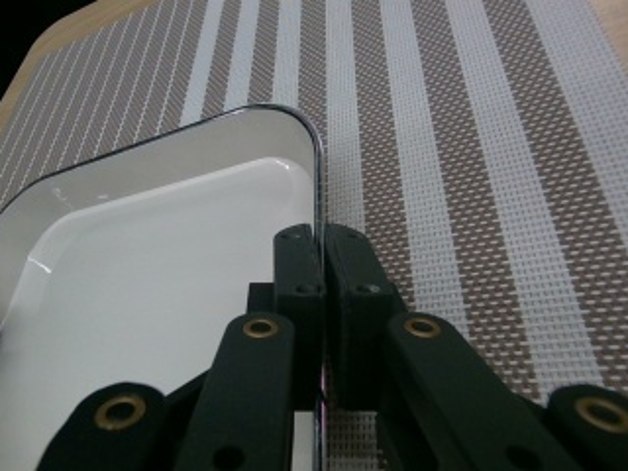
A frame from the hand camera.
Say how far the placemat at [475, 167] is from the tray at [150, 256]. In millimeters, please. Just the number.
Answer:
108
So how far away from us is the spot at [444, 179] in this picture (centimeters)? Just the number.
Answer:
12.2
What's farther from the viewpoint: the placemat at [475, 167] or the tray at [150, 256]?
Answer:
tray
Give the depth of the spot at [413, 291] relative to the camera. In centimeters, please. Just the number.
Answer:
11.0
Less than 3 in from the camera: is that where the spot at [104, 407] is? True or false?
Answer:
True
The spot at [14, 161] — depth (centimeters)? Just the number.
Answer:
22.9
